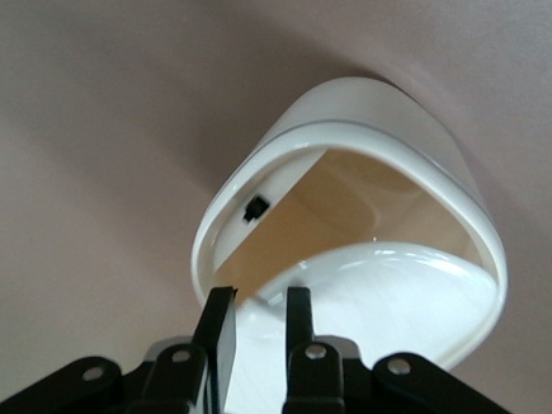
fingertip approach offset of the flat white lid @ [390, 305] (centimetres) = 6
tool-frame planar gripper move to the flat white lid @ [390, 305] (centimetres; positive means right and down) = [5, 3]
